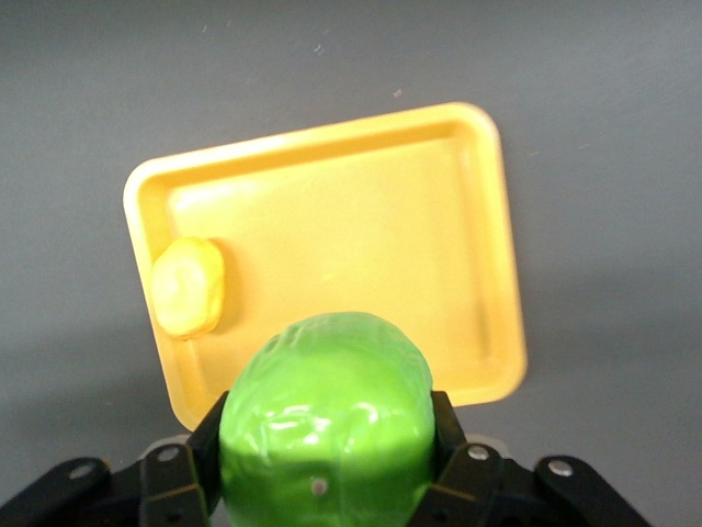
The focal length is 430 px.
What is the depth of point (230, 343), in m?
0.408
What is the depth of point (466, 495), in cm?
8.9
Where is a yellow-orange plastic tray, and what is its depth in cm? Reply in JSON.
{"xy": [376, 214], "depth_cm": 38.7}
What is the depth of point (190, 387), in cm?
39.6
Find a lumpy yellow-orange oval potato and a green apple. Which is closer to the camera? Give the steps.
Lumpy yellow-orange oval potato: at (189, 271), depth ~ 34.4 cm
Green apple: at (327, 423), depth ~ 11.8 cm
Compare the depths: 11.8 < 34.4
Closer to the camera: green apple
